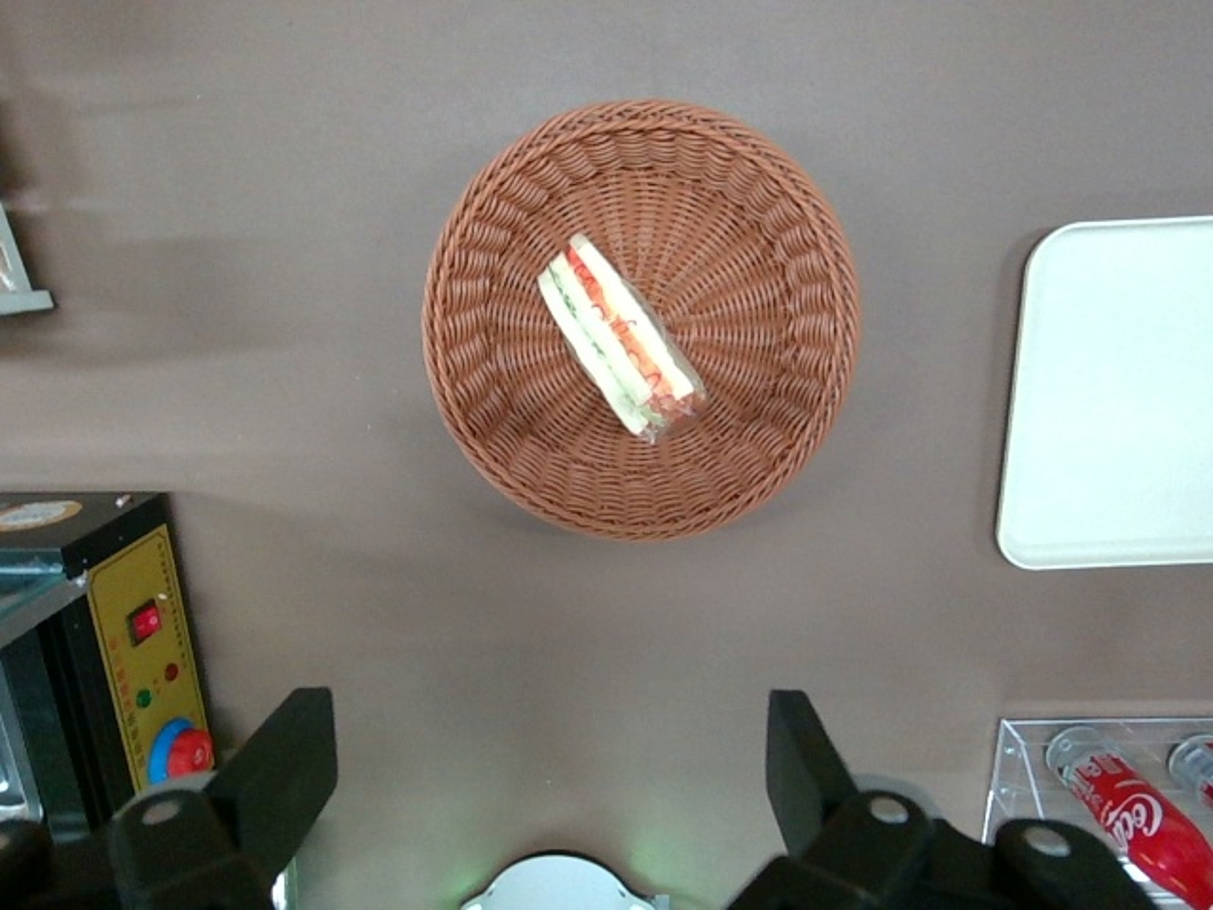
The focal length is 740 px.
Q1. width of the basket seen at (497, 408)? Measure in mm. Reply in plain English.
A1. The basket seen at (497, 408) is approximately 291 millimeters in width.

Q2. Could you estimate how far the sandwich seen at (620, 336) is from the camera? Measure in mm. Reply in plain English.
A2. From where the picture was taken, the sandwich seen at (620, 336) is about 457 millimeters away.

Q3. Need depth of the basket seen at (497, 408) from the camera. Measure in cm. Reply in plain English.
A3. The camera sees the basket seen at (497, 408) at a depth of 54.5 centimeters.

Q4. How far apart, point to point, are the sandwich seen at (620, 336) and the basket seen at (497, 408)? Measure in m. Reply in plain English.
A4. The distance of the sandwich seen at (620, 336) from the basket seen at (497, 408) is about 0.132 meters.

